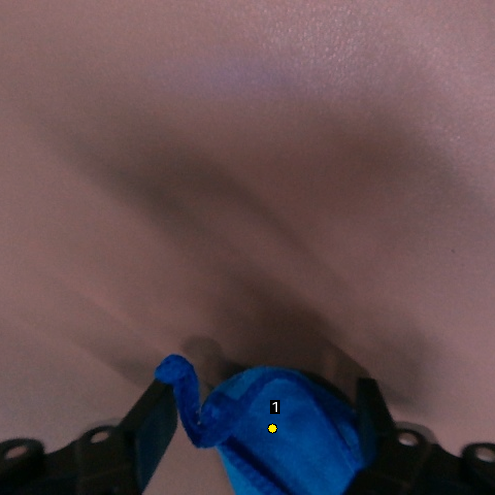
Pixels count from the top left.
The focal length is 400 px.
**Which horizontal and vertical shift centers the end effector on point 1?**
0.002 meters to the right / 0.006 meters down

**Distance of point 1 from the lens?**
0.150 meters

